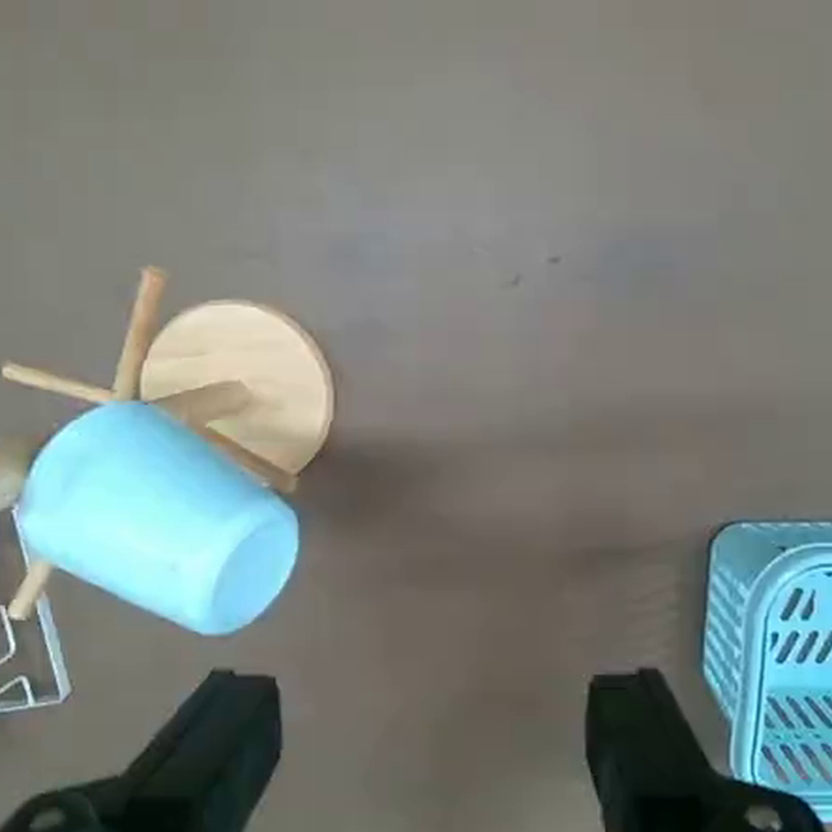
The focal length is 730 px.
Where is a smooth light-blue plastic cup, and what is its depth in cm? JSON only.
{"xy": [133, 505], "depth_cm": 26.8}
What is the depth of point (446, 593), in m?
0.621
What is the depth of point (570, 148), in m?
0.555
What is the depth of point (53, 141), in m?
0.536
